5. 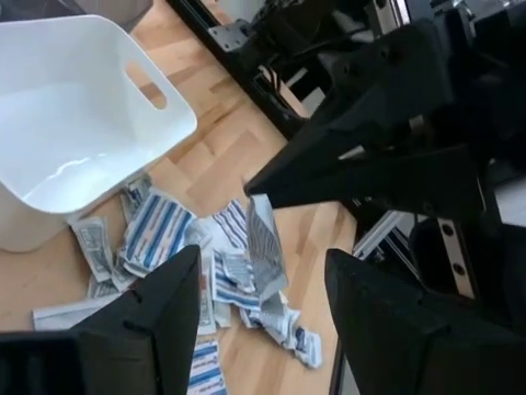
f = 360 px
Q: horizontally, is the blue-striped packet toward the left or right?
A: Left
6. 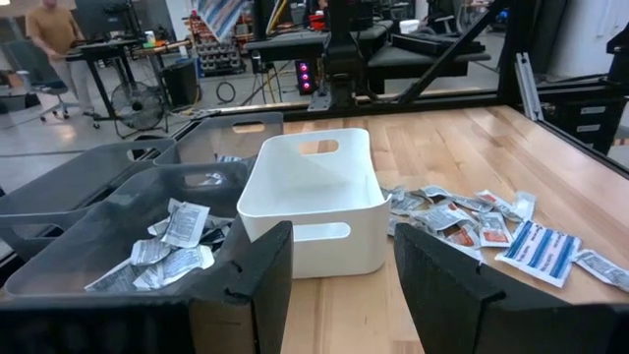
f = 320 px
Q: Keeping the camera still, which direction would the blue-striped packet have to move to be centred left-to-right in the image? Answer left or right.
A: Left
